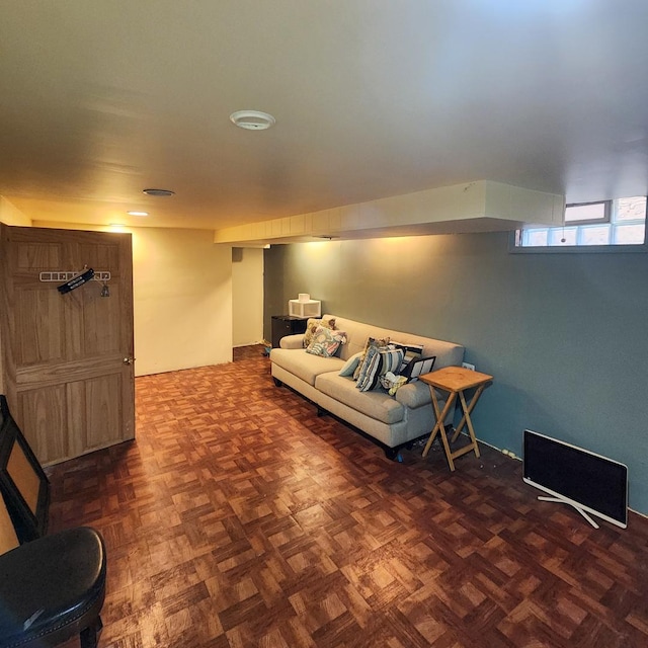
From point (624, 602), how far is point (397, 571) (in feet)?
3.68

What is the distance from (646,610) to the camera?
6.18 ft

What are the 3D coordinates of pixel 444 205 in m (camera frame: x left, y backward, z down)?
(-0.73, -2.30, -0.72)

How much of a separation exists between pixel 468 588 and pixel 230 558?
1287mm

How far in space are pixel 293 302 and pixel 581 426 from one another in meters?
3.99

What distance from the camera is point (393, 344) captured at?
12.7 ft

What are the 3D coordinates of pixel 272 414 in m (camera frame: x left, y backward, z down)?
(0.55, -4.15, 0.98)

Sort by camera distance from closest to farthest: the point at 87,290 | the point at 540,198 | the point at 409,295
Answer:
1. the point at 540,198
2. the point at 87,290
3. the point at 409,295

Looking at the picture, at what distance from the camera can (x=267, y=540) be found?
7.55ft

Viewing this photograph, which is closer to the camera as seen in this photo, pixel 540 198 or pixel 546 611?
pixel 546 611

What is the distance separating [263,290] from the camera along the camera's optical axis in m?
7.43

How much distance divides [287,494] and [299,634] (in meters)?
1.05

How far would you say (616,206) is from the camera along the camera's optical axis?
2.70 metres

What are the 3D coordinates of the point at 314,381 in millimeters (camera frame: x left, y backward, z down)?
(105, -4168, 624)

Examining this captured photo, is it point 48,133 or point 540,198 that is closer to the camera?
point 48,133

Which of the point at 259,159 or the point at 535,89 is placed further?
the point at 259,159

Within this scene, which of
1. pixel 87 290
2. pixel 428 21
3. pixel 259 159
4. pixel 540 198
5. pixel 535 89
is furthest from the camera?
pixel 87 290

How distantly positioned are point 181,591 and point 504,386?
2.81 metres

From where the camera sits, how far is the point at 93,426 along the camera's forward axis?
328cm

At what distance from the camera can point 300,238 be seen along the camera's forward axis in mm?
4445

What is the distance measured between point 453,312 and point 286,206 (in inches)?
73.6

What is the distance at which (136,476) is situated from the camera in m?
2.93

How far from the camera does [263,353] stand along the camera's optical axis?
675cm
